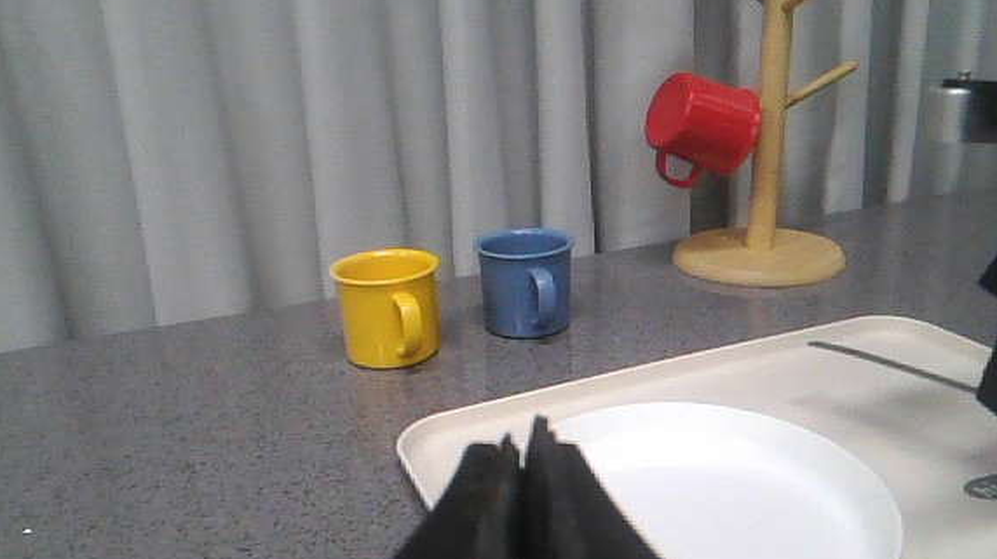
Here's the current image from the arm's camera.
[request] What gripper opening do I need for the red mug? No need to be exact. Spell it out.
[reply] four inches
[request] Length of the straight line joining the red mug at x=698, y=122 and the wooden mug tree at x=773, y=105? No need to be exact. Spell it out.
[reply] four inches
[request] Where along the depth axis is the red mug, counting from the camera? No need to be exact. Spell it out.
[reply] twenty-seven inches
